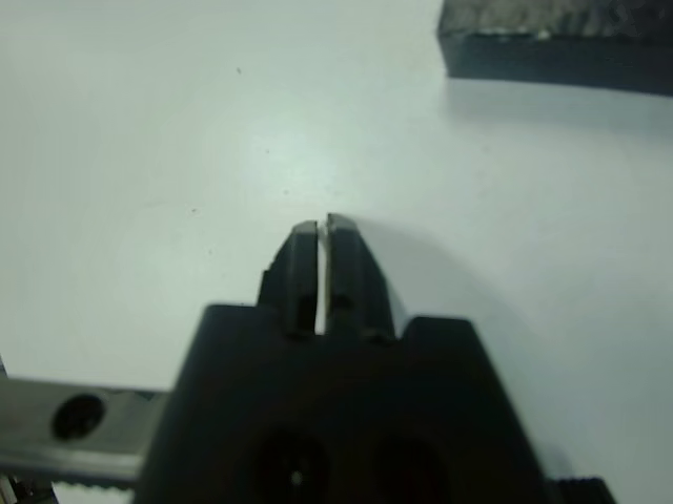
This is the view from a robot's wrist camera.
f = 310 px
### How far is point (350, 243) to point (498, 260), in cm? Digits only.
4.5

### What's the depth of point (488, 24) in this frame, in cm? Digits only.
6.5

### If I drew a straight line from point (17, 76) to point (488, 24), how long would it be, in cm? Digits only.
30.2

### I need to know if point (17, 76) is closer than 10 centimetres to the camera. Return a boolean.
false

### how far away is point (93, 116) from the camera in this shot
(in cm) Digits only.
17.4

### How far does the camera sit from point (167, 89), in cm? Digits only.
14.4

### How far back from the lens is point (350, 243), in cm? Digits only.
8.3

